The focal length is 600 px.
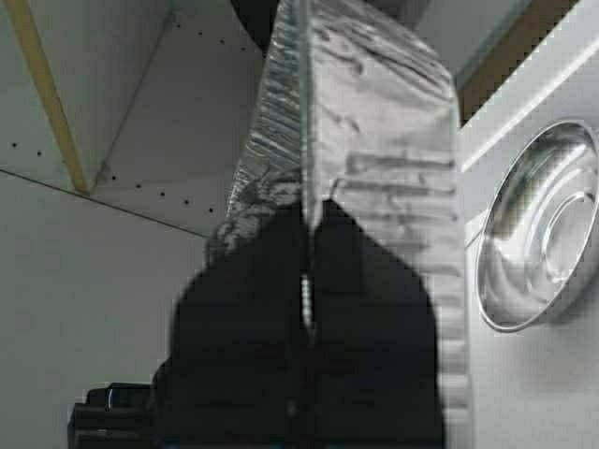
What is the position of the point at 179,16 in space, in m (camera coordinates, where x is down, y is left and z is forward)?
(-0.266, 0.201, 0.831)

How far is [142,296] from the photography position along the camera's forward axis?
69.2cm

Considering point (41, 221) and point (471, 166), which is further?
point (471, 166)

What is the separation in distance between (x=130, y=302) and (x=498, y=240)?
501 millimetres

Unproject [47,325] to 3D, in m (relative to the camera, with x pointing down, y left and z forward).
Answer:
(0.129, 0.302, 0.653)

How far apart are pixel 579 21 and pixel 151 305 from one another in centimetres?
56.1

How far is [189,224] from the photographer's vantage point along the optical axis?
73.4 cm

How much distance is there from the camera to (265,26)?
0.79m

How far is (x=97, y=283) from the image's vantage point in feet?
2.24

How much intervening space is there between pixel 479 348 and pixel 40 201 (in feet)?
2.01

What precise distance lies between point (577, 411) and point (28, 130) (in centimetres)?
69.0

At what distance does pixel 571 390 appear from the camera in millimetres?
632

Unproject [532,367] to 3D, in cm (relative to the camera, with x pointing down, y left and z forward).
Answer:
(19.1, -24.9, 71.9)

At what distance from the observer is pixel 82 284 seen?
0.68 m

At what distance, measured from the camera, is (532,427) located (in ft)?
2.23

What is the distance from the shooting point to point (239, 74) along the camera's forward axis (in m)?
0.82

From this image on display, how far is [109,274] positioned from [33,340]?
104mm

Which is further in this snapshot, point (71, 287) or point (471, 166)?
point (471, 166)

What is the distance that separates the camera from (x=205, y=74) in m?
0.81

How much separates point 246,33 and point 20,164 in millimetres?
345
